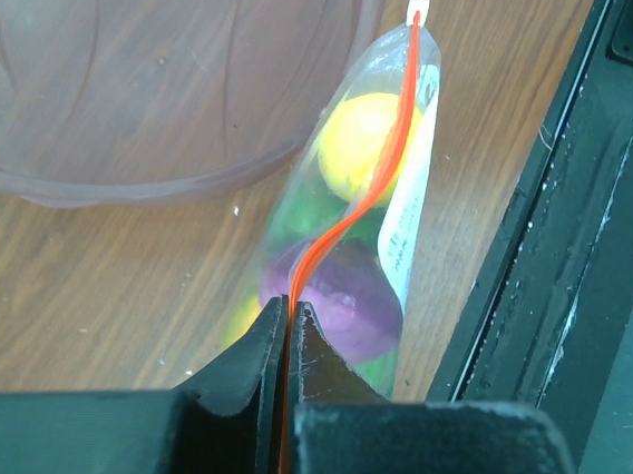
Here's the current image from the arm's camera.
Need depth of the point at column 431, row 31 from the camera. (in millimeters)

446 millimeters.

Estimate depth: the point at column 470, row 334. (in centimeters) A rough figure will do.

39 centimeters.

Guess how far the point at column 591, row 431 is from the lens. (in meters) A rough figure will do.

0.37 meters.

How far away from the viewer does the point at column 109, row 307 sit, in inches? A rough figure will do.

15 inches.

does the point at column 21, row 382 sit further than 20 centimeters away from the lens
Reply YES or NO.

YES.

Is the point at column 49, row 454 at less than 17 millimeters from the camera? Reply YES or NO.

NO.

